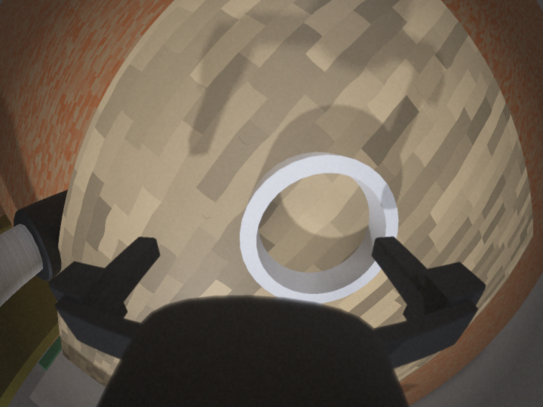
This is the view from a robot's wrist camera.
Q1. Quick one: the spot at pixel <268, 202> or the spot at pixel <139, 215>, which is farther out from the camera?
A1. The spot at pixel <139, 215>

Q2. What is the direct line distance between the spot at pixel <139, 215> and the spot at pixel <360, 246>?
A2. 16.0 cm

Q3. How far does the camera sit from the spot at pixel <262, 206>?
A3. 10.7 cm

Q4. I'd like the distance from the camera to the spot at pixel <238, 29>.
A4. 9.9 cm

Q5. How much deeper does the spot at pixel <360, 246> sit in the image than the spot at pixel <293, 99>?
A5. 2.7 cm

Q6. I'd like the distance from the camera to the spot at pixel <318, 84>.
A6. 11.1 cm

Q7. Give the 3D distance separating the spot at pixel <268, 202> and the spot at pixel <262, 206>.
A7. 0.4 cm

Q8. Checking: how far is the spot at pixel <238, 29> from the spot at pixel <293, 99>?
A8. 5.9 cm

